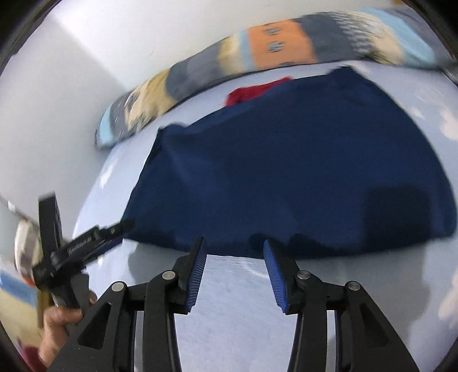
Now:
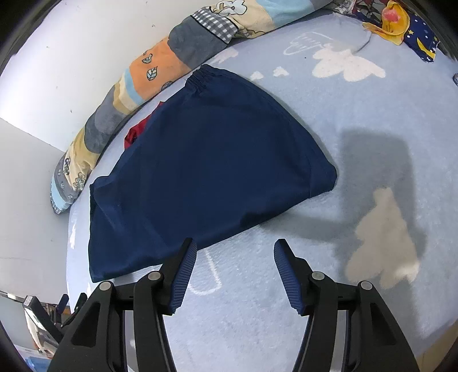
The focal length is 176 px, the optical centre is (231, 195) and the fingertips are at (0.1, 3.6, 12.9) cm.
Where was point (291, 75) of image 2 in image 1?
[427, 122]
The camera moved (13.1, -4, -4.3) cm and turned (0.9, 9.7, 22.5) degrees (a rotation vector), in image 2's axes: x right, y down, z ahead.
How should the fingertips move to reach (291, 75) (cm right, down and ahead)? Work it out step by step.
In image 1: (427, 122)
Lens distortion: too large to triangulate
Estimated depth ≈ 21.4 cm
Right of the camera ≈ 9.3 cm
Down from the camera ≈ -18.4 cm
Offset = (right, down, depth) − fingertips = (9.3, -18.4, 21.4) − (0.1, 3.6, 12.9) = (9.2, -22.0, 8.5) cm
Is that point where the fingertips would close? no
